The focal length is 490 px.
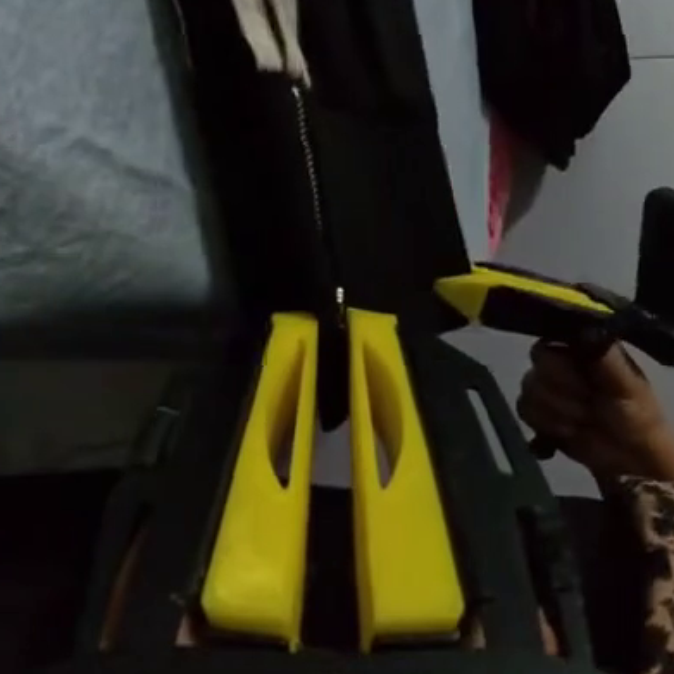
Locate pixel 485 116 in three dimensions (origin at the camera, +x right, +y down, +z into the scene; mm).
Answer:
(203, -301, 608)

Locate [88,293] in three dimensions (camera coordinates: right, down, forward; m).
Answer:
(-0.078, -0.013, 0.141)

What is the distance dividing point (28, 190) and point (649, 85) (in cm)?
110.3

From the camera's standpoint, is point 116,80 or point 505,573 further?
point 116,80

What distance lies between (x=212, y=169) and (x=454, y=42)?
0.444 meters

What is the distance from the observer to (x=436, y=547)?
0.232ft

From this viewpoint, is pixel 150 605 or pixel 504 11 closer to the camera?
pixel 150 605

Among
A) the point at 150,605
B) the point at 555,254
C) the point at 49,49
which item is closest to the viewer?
the point at 150,605

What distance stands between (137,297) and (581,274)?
3.049ft

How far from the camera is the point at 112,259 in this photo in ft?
0.457

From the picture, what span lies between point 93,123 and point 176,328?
87mm

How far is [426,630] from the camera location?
0.201ft

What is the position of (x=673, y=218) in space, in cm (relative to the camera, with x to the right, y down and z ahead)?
(20.2, -7.1, 24.7)

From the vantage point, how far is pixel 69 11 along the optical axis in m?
0.107

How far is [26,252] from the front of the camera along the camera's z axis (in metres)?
0.118

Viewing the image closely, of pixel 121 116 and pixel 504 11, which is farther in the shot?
pixel 504 11

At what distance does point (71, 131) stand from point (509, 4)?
666mm

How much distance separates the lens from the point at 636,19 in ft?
2.594

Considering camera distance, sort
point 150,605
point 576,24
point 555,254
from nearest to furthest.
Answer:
point 150,605, point 576,24, point 555,254

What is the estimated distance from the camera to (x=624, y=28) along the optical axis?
2.647 feet

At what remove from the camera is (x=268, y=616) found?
6.1cm

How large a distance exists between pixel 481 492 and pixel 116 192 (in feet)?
0.415

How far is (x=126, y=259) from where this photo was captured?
0.469ft
